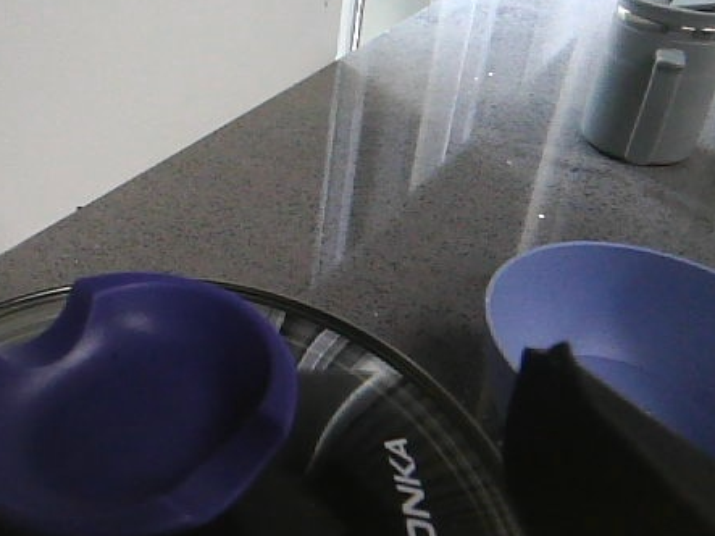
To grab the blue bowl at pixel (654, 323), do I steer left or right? Right
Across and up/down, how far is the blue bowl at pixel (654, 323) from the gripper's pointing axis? Right 20.6 cm and down 13.9 cm
